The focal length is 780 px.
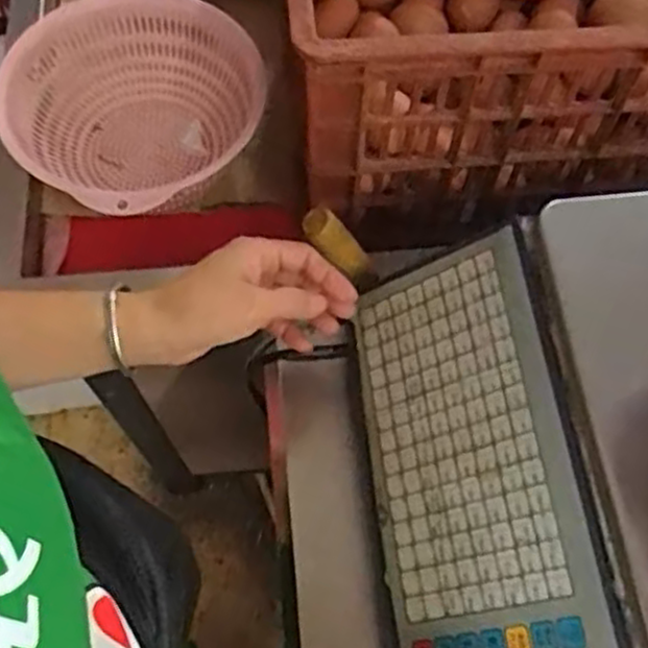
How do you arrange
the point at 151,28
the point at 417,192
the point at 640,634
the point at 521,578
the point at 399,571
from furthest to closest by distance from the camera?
the point at 151,28
the point at 417,192
the point at 399,571
the point at 521,578
the point at 640,634

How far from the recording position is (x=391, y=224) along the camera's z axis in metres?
0.70

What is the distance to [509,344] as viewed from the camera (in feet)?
1.52

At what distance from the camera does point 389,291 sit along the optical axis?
539 mm

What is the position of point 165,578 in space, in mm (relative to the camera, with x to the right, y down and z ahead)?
(-89, 142, 436)

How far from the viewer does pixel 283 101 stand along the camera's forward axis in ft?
2.52

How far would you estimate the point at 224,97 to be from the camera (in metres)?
0.73

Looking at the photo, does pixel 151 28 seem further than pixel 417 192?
Yes

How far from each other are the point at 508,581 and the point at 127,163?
0.51m

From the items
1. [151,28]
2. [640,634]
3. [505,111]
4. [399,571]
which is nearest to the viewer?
[640,634]

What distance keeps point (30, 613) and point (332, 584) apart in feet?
1.12

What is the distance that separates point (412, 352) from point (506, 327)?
72mm

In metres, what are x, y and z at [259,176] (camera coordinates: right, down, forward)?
(-0.061, -0.138, 0.729)

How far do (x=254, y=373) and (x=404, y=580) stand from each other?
21.7 cm

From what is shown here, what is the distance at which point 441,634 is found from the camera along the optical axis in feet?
1.49

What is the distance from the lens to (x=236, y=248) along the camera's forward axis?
18.29 inches

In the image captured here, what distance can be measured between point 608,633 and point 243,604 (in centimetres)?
100.3

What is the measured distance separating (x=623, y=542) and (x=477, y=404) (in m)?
0.11

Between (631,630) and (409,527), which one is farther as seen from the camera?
(409,527)

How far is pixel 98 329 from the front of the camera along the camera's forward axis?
1.444 ft

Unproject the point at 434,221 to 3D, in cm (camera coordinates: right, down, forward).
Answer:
(9.8, -9.1, 68.9)

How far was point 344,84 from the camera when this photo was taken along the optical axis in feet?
1.64

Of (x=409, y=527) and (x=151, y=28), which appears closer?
(x=409, y=527)
